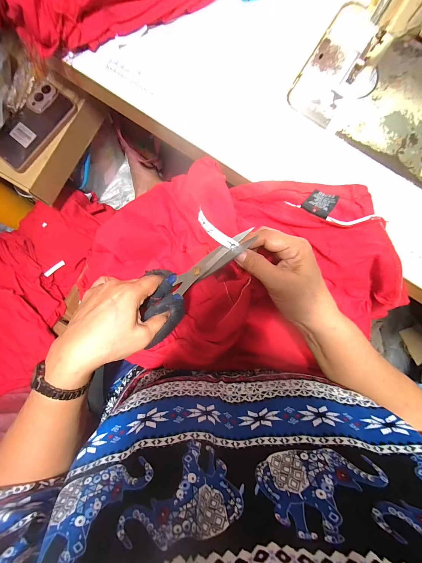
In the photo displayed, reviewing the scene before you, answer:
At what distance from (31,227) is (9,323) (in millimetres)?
233

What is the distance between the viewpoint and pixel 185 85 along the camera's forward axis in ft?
1.215

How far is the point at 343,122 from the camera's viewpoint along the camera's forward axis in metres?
0.367

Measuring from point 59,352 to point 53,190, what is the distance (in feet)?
1.373

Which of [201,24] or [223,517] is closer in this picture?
[223,517]

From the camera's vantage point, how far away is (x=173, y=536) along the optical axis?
137 millimetres

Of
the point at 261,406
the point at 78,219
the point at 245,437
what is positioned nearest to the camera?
the point at 245,437

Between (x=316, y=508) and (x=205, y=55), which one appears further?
(x=205, y=55)

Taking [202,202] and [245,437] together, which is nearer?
[245,437]

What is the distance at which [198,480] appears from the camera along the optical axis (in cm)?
16.8

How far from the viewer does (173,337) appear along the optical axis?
1.030 ft

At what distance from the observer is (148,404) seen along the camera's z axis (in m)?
0.223

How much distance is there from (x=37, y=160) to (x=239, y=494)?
0.580 meters

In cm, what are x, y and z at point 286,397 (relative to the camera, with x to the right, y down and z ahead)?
(7.5, 11.9, 24.0)

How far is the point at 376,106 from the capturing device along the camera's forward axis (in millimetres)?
372

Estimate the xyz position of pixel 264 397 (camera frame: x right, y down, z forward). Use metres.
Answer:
(0.055, 0.122, 0.246)

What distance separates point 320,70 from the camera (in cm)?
37.3

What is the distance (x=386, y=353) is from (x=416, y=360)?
0.094 metres

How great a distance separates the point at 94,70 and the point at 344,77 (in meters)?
0.347

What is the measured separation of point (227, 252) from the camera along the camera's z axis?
25.4 cm

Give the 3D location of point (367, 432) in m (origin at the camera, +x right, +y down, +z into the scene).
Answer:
(0.139, 0.136, 0.214)

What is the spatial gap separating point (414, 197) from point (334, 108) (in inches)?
6.64

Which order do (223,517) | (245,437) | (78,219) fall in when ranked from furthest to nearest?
(78,219) → (245,437) → (223,517)
